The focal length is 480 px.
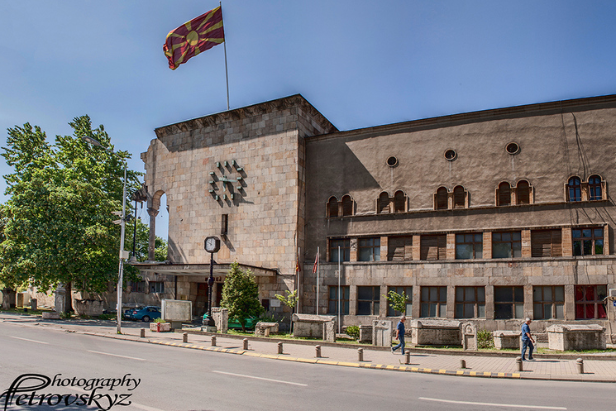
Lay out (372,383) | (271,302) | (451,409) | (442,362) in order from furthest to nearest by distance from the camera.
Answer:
(271,302) → (442,362) → (372,383) → (451,409)

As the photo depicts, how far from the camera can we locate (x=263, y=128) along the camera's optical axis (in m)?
35.2

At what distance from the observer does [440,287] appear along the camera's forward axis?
96.2ft

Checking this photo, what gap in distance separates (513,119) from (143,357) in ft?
78.6

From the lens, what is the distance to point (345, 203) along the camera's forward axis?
33.0 metres

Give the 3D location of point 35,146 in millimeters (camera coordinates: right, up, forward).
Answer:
(-27595, 5940, 48655)

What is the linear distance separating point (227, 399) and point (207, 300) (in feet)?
93.1

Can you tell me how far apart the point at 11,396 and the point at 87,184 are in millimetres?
30212

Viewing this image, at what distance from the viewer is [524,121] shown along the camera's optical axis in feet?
93.7

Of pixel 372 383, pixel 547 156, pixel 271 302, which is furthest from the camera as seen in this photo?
pixel 271 302

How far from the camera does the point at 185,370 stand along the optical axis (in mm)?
15652

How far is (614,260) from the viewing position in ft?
83.2

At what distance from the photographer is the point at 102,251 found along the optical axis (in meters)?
37.8

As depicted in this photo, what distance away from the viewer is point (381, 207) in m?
31.8

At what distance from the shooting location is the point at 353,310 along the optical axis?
102 feet

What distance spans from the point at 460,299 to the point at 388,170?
9.29m

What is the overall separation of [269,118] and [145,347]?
18703mm

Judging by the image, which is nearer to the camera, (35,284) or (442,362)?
(442,362)

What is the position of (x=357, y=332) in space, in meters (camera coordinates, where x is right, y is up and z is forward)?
(2.77, -7.12, 26.92)

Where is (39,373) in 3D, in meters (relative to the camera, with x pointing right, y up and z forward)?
(-7.50, -4.68, 13.45)

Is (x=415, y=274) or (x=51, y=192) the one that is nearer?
(x=415, y=274)

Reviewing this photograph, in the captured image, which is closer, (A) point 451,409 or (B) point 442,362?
(A) point 451,409

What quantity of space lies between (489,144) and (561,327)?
11.8 metres
